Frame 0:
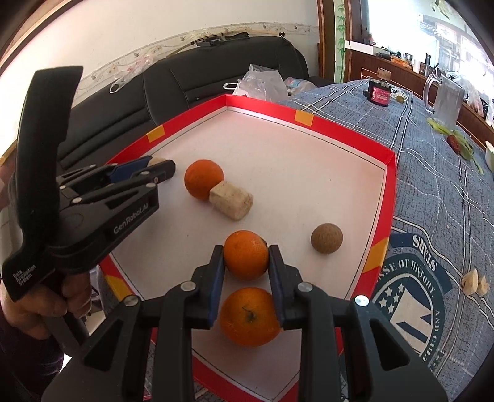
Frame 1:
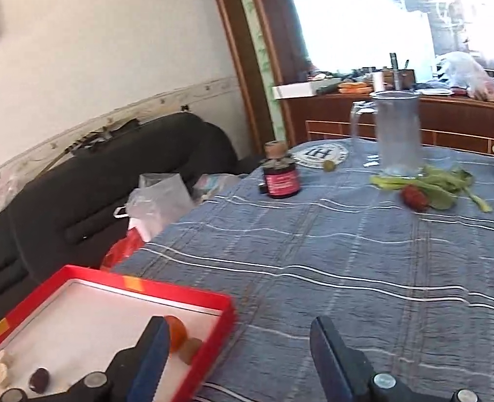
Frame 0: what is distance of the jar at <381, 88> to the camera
281 mm, roughly.
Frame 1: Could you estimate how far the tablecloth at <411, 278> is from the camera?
Approximately 254 mm.
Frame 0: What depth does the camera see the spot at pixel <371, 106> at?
Around 299 mm.
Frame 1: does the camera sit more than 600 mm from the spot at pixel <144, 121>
yes
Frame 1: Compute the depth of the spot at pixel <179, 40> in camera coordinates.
Maybe 1462 mm.
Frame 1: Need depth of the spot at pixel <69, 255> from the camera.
Roughly 931 mm from the viewpoint.
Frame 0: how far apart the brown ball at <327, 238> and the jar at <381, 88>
Roughly 407 mm in a straight line.
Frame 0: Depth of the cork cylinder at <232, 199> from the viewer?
135 mm.
